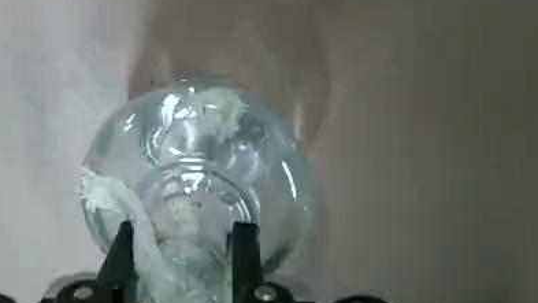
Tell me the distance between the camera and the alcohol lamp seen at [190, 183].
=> 16.5 cm
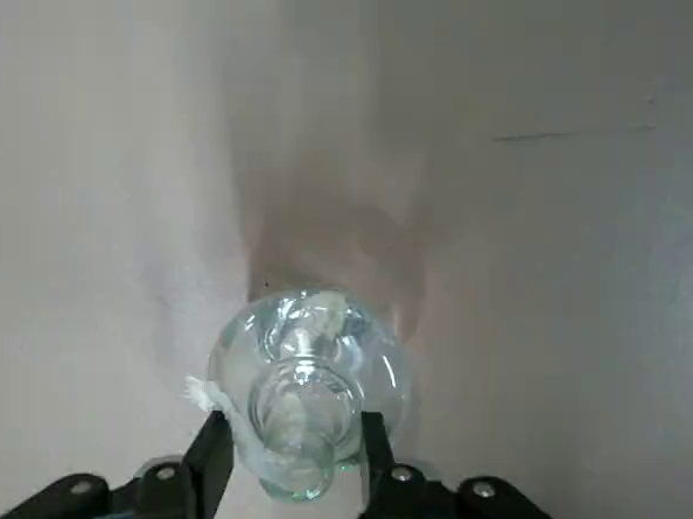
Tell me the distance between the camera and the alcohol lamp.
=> 15.8 cm
